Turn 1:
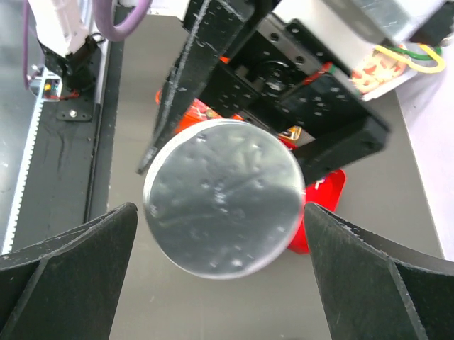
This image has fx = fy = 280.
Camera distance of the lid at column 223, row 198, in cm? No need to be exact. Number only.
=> 14
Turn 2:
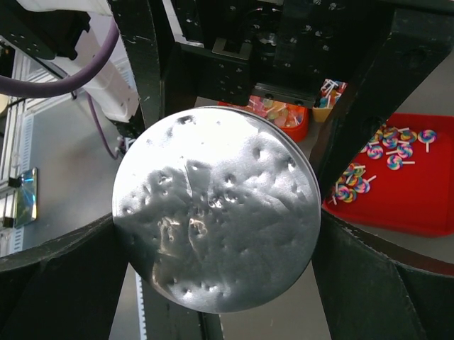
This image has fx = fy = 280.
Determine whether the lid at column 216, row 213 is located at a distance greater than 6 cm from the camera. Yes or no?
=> yes
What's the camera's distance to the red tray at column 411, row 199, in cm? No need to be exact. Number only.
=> 45
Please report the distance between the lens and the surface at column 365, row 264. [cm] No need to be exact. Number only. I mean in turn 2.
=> 8
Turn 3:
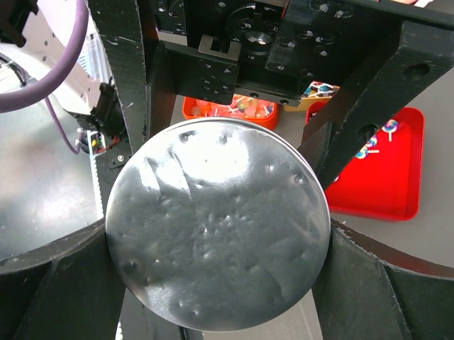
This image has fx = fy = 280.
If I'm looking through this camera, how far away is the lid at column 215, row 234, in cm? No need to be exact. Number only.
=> 10
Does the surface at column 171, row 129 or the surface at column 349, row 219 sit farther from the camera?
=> surface at column 349, row 219
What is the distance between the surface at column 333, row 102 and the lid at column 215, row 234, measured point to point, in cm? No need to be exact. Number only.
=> 9
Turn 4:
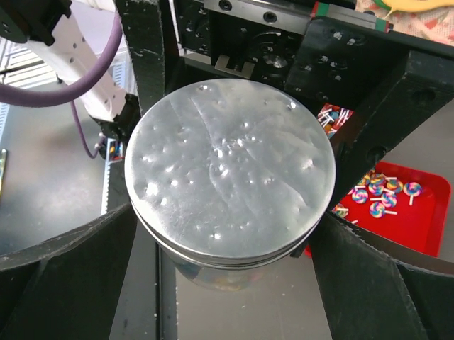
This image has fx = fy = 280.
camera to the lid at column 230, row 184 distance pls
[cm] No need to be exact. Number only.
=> 10
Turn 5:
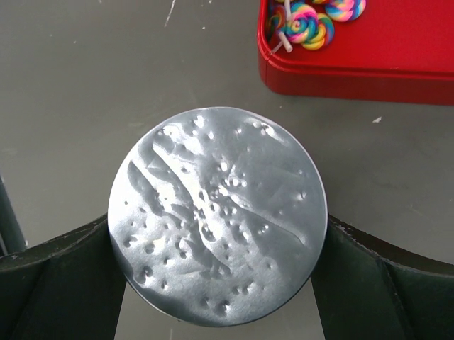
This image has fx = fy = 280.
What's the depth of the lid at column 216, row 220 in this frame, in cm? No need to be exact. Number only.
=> 10
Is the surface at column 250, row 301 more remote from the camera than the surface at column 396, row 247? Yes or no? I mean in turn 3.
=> no
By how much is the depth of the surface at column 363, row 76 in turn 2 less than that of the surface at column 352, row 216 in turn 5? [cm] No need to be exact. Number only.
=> 9
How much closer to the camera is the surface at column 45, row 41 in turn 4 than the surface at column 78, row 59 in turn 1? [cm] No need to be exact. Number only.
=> 18
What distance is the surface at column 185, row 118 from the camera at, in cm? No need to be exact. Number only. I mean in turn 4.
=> 12
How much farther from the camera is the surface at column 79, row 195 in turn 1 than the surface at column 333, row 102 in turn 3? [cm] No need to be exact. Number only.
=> 39
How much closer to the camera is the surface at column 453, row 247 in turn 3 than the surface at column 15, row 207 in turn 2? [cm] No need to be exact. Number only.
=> 33
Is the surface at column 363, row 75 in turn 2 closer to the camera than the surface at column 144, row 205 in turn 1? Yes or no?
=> yes
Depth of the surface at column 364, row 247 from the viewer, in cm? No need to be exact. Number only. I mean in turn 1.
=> 9
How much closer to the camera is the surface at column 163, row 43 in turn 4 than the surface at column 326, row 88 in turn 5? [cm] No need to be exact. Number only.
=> 6
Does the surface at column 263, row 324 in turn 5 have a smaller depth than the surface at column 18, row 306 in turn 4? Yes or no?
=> no
